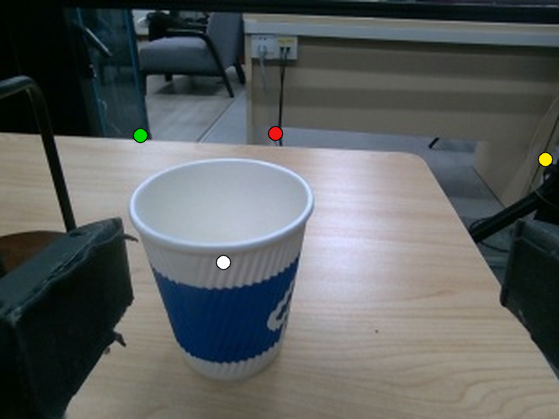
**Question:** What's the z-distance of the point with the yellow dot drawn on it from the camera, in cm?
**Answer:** 149 centimeters

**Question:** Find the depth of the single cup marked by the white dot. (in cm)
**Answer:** 14 centimeters

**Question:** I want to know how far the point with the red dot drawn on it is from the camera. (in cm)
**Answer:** 161 centimeters

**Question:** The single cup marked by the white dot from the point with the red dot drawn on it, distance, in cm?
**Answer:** 151 centimeters

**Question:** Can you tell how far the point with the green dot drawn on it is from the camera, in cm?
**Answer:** 205 centimeters

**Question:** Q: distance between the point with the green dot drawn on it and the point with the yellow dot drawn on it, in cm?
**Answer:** 190 centimeters

